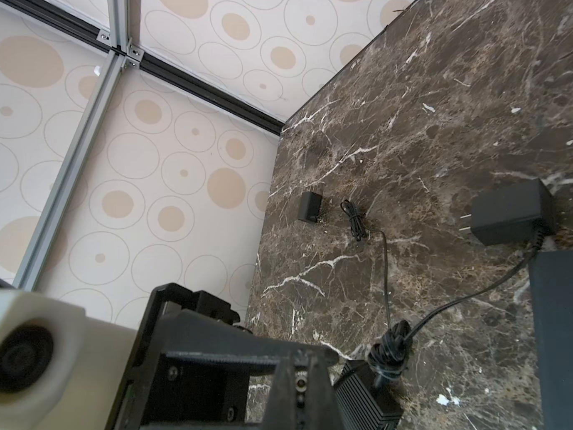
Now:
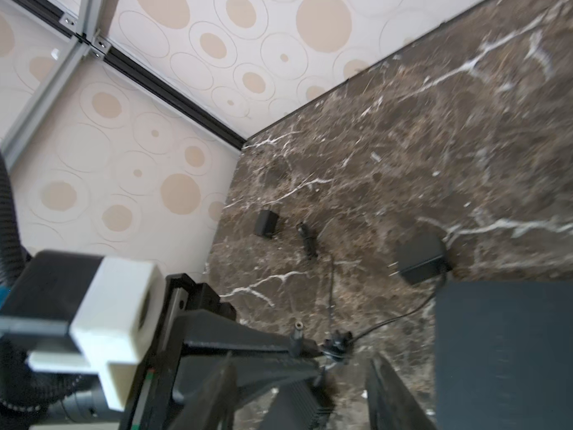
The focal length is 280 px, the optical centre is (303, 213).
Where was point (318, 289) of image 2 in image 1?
[372, 273]
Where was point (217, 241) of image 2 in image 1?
[266, 231]
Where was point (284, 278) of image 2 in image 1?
[332, 264]
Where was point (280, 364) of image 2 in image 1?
moved
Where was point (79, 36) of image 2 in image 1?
[115, 49]
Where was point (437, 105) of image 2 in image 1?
[510, 19]
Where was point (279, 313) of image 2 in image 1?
[330, 302]
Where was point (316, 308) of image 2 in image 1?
[371, 296]
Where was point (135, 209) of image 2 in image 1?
[186, 208]
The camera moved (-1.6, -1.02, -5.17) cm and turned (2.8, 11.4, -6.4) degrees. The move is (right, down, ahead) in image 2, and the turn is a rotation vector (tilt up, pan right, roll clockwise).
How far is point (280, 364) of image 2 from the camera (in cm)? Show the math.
Same point in image 1: it moved, so can't triangulate
Estimated depth ≈ 16.2 cm
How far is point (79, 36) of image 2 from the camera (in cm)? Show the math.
Same point in image 1: (115, 49)
Lens distortion: small, but non-square pixels can throw off triangulation
Estimated depth ≈ 61.0 cm
